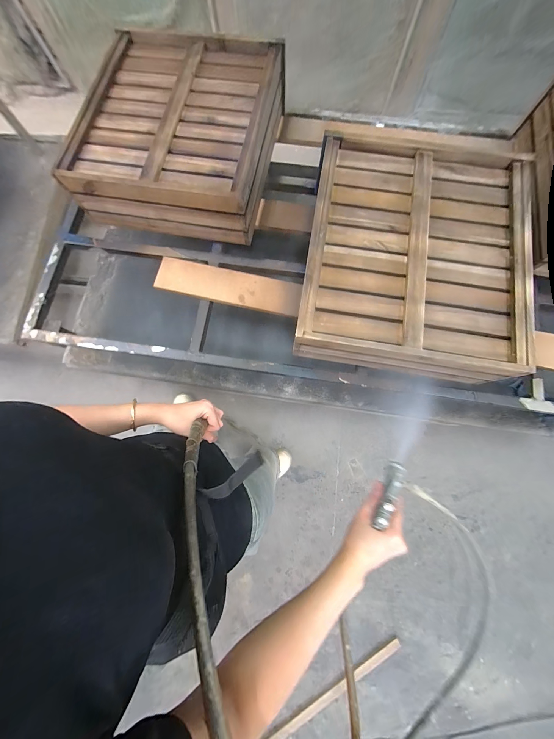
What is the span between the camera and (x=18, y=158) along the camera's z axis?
1307 millimetres

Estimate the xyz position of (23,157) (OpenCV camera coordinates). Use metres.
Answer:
(-1.299, -1.087, 1.309)

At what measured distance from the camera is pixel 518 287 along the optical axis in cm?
59.8

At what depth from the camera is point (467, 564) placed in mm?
1089

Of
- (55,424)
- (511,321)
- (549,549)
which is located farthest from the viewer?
(549,549)

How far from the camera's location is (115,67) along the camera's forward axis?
82.2 cm

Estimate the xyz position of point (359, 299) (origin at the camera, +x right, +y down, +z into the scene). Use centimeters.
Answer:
(19.6, -16.5, 60.6)

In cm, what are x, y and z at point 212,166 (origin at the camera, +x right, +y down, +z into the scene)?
(-18.1, -56.4, 71.0)

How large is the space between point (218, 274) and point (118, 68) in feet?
2.464

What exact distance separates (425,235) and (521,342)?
32.6cm

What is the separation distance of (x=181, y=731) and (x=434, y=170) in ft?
3.449

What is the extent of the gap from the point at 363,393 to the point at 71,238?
1.114 meters

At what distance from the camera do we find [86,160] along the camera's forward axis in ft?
2.347

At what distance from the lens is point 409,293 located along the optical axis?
1.986 feet

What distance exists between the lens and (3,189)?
1319 millimetres

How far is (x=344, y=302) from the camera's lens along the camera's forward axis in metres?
0.613

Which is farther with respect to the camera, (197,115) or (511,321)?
(197,115)

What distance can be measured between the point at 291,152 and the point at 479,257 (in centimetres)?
99.8

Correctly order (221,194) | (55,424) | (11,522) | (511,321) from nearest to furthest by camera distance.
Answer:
(11,522)
(55,424)
(511,321)
(221,194)

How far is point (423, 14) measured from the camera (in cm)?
137.0

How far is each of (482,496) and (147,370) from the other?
1.709 meters

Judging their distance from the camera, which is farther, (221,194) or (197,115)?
(197,115)

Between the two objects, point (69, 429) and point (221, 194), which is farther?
point (221, 194)
